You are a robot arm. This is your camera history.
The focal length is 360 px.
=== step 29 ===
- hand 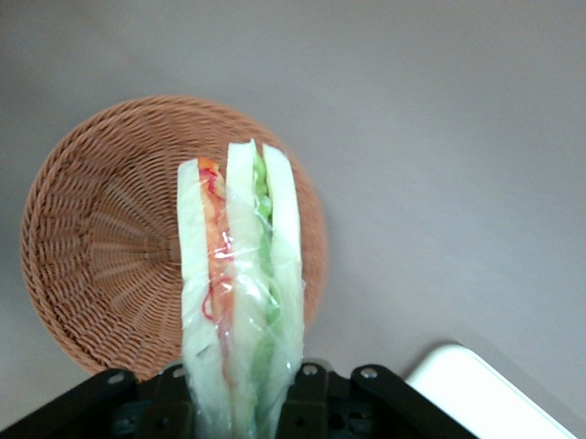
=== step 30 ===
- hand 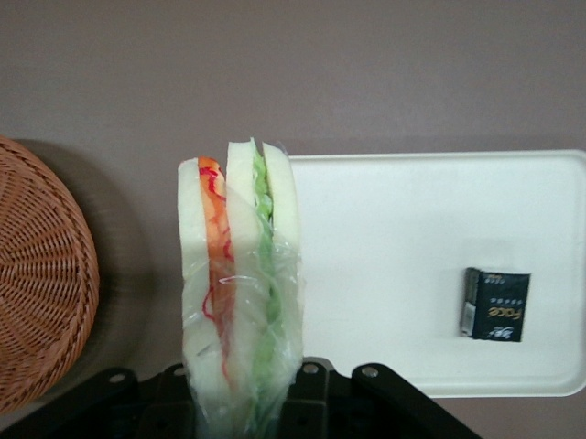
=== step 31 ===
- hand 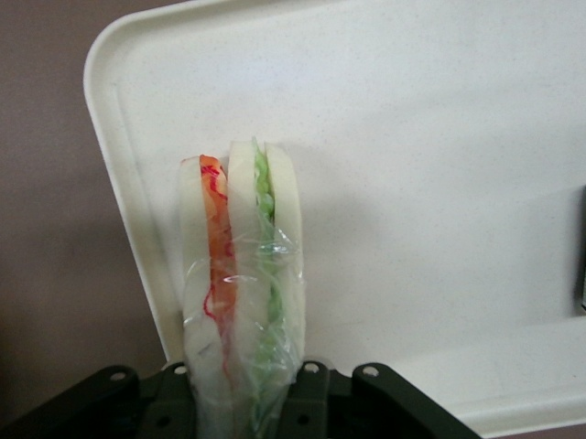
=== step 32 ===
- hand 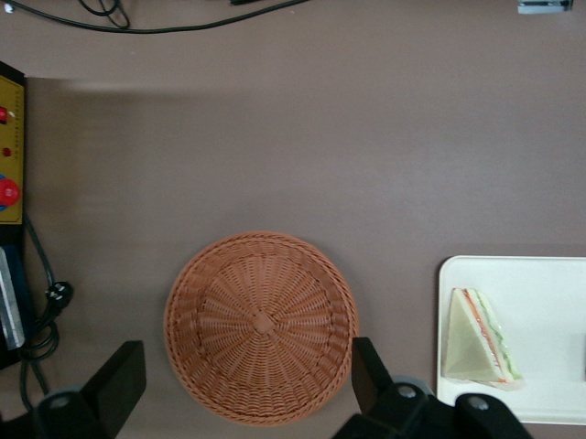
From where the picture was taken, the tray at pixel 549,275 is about 567 millimetres away.
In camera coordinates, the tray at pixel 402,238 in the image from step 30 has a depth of 382 millimetres.
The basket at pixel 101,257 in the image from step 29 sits 378 millimetres from the camera.
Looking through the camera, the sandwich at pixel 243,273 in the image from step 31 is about 137 millimetres away.
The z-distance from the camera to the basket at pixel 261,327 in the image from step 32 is 572 millimetres.
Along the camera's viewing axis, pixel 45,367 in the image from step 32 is 597 millimetres out.
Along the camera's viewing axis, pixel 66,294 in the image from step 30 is 377 millimetres out.
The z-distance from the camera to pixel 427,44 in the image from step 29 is 360 millimetres.
